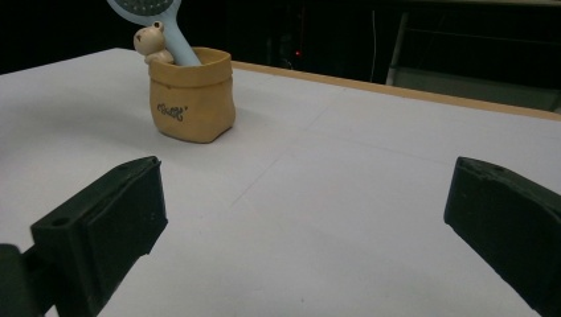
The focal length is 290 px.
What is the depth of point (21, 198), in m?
0.216
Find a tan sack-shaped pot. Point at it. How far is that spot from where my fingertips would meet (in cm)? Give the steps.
Where the fingertips would meet: pixel (302, 175), depth ≈ 11.2 cm
Tan sack-shaped pot: pixel (192, 99), depth ≈ 25.7 cm
Forward = object depth - fingertip depth = 25.7 - 11.2 = 14.5 cm
Right of the fingertips ≈ -8.7 cm
Down from the fingertips ≈ -5.9 cm
Distance = √(forward² + right² + down²) = √(14.5² + (-8.7)² + (-5.9)²) = 17.9 cm
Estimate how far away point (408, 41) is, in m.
1.502
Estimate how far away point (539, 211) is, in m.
0.064
